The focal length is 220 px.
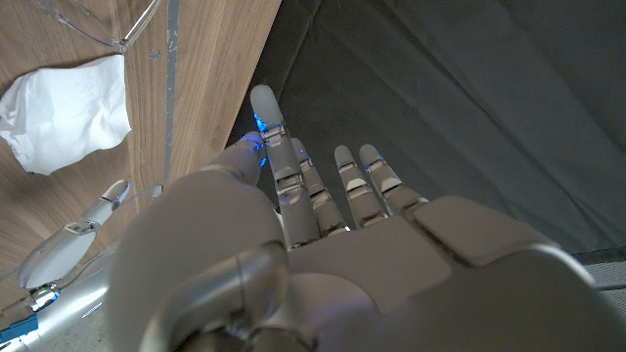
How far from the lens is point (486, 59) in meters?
0.378

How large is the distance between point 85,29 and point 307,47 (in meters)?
0.394

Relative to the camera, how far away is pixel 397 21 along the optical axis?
40.9 cm

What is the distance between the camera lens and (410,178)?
57.2 cm

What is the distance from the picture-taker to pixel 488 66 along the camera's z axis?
1.252ft

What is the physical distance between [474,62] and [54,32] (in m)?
0.586

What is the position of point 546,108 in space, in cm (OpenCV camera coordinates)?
(40.9, -11.7, 37.4)

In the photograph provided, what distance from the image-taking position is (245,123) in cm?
76.8

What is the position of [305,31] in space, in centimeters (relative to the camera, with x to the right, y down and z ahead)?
(-0.6, -31.8, 50.1)

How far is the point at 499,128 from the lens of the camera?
422 millimetres

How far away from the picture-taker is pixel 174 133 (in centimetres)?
52.5

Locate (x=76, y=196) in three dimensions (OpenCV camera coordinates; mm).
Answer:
(-448, 25, 421)

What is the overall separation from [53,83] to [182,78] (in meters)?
0.188

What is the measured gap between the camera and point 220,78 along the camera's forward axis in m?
0.514

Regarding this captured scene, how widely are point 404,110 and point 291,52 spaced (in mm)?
302

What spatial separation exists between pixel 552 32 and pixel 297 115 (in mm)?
508

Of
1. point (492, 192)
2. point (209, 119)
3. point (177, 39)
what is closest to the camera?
point (177, 39)

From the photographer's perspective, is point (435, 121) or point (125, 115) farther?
point (435, 121)

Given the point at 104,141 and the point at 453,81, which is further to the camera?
the point at 453,81

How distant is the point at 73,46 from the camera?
0.248 m

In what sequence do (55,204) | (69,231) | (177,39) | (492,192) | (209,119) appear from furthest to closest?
(209,119)
(492,192)
(55,204)
(177,39)
(69,231)

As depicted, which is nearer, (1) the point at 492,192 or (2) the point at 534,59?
(2) the point at 534,59

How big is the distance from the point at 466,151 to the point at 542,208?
0.191 metres
